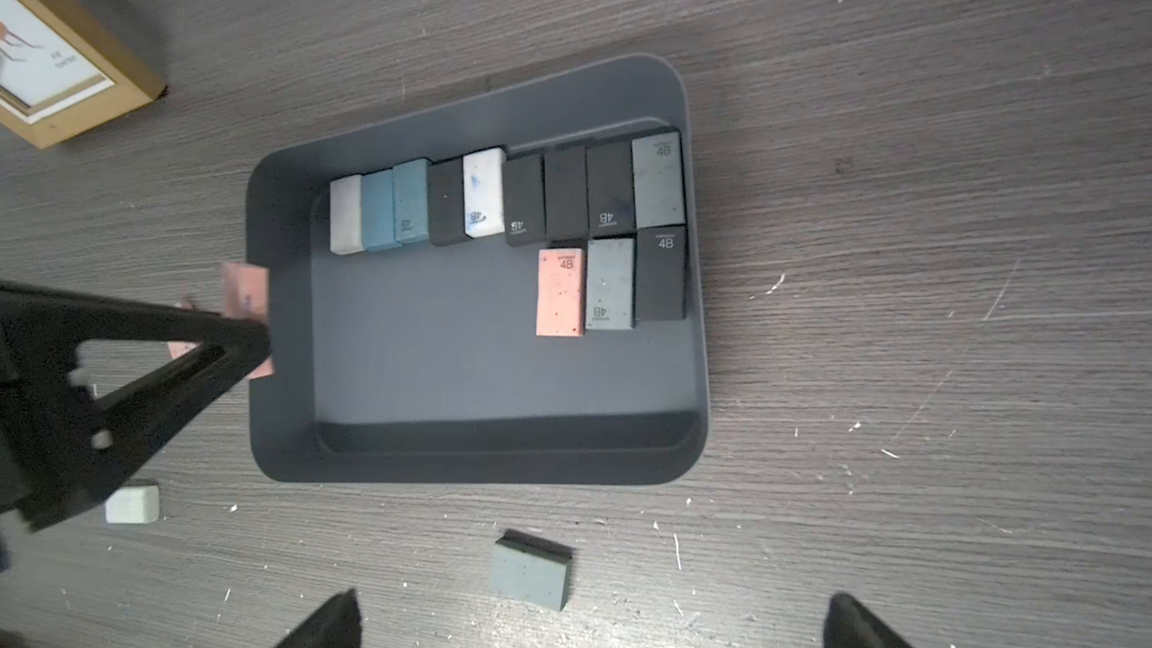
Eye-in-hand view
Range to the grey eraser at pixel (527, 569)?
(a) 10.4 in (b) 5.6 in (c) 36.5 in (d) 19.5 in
a
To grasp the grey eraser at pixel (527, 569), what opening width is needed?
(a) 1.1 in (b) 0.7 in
a
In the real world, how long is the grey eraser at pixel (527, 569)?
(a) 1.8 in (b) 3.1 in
a
